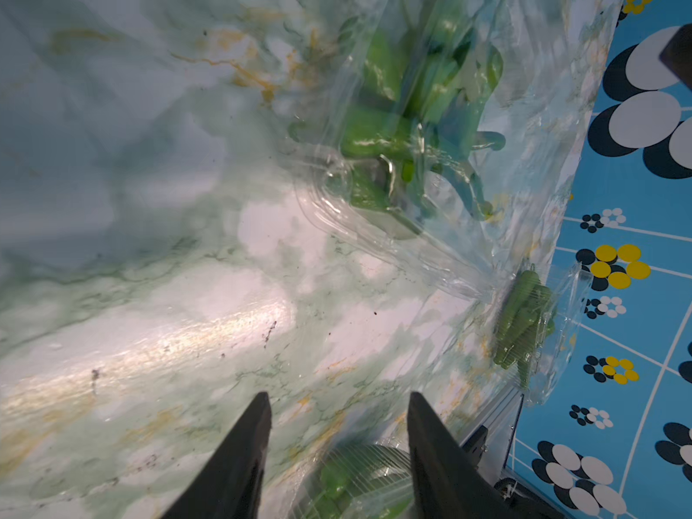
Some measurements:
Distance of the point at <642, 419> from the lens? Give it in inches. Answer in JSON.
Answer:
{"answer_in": 21.5}
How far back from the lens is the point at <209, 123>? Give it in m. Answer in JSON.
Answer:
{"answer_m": 0.112}
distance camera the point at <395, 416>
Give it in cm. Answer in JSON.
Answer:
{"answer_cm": 29.2}
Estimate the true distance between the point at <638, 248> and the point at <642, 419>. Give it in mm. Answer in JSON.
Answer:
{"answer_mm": 285}
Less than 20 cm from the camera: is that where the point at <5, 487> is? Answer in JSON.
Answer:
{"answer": true}
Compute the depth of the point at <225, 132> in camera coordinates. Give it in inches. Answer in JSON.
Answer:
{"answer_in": 4.6}
